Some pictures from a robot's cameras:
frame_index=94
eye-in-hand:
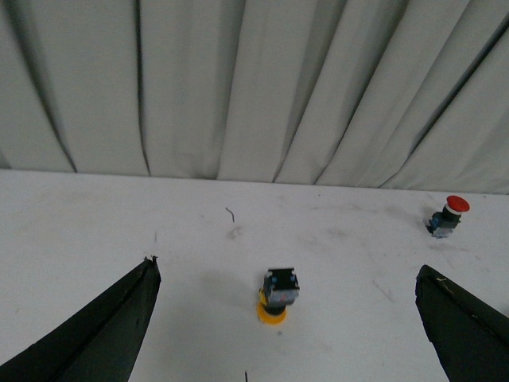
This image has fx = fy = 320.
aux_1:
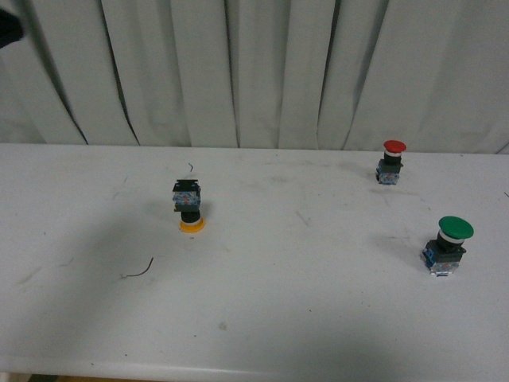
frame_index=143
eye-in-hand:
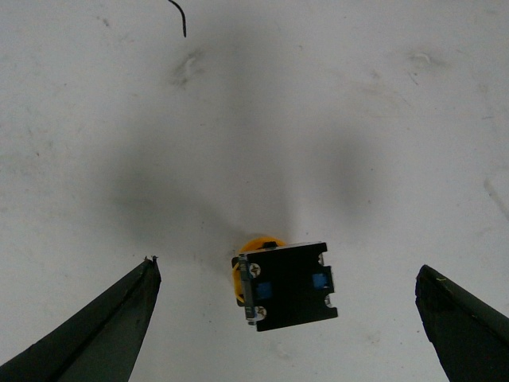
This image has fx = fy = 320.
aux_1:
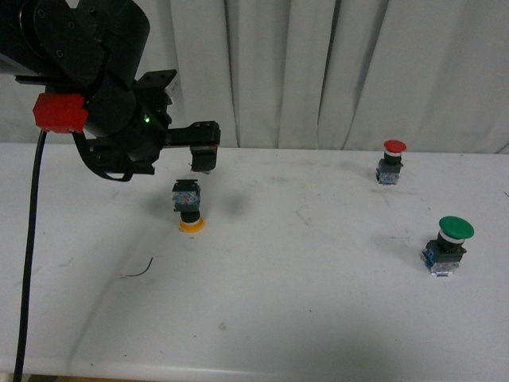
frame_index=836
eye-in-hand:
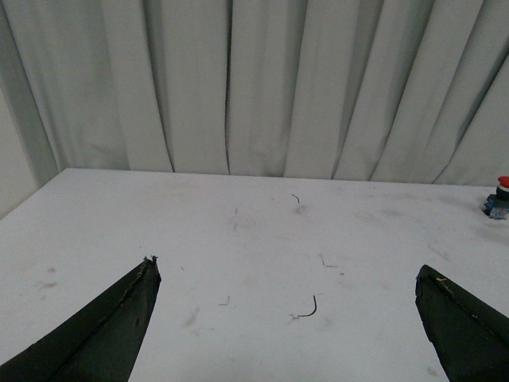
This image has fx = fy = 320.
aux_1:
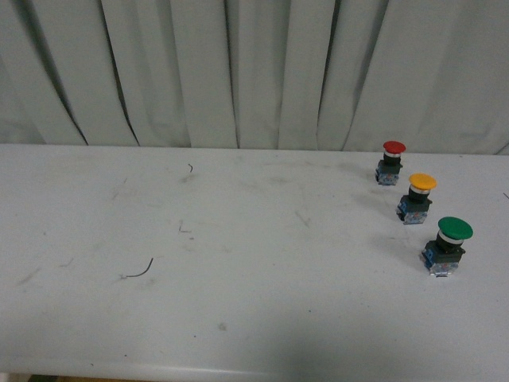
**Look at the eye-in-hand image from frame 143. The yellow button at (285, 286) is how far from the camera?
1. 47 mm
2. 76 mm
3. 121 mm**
3. 121 mm

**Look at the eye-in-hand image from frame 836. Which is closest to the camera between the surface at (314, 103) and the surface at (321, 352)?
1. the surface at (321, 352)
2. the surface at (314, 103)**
1. the surface at (321, 352)

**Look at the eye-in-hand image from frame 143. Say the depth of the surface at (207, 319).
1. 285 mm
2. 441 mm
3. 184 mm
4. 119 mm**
3. 184 mm

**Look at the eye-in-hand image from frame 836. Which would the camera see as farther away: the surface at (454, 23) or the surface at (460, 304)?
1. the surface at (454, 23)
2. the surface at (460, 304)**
1. the surface at (454, 23)

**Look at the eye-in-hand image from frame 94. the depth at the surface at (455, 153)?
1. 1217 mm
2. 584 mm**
2. 584 mm

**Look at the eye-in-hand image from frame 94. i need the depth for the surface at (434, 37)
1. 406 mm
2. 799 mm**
1. 406 mm

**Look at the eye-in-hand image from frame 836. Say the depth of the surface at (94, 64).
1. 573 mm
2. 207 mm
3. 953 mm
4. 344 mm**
1. 573 mm

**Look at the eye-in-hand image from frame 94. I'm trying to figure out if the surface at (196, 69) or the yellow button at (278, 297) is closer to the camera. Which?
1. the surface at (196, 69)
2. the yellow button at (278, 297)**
2. the yellow button at (278, 297)

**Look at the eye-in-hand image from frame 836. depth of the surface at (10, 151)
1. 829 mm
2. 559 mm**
2. 559 mm

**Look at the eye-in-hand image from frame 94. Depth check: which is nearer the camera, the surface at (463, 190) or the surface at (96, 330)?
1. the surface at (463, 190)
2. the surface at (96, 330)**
2. the surface at (96, 330)

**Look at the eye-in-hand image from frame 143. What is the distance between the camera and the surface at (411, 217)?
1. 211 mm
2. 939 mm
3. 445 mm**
1. 211 mm

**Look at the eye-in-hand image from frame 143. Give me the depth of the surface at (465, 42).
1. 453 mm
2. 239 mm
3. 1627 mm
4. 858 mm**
2. 239 mm

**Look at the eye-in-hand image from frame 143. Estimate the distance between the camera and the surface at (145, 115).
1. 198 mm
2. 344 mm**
1. 198 mm

